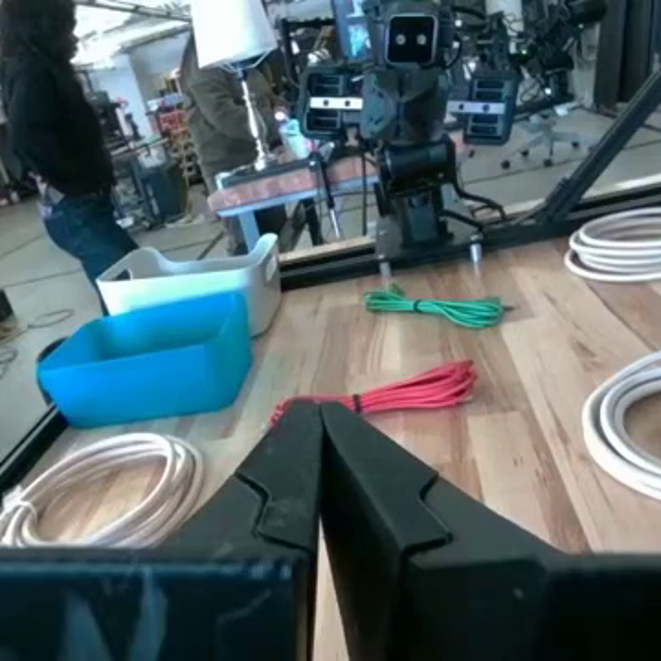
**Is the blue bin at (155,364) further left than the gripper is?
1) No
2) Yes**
2

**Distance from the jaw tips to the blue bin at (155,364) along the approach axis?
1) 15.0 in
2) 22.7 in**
1

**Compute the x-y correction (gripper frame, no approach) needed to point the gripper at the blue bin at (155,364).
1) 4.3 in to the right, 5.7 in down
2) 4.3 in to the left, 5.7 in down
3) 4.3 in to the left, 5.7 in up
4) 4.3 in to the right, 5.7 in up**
2

